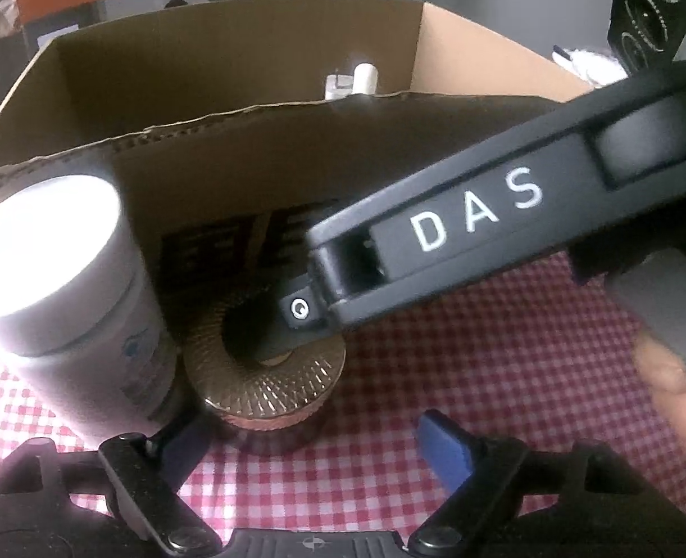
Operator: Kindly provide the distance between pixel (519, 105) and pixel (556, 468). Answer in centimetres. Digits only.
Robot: 13
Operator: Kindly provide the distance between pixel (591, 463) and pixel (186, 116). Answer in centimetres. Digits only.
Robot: 32
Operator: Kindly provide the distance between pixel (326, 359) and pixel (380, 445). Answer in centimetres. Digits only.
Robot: 5
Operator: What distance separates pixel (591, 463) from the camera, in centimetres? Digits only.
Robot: 8
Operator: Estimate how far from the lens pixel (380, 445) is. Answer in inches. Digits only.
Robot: 6
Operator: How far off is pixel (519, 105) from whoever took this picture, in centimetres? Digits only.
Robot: 15
